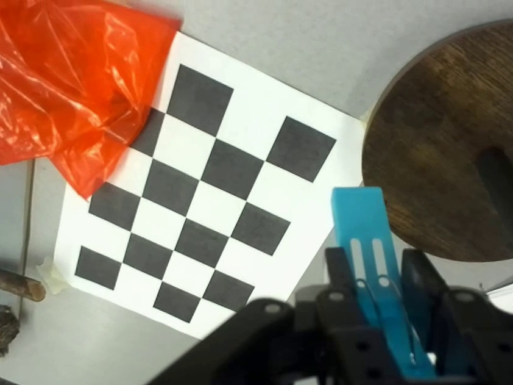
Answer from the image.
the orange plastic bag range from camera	308 mm
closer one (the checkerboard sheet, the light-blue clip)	The light-blue clip
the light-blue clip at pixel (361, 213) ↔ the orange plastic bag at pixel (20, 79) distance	264 mm
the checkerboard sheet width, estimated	174 mm
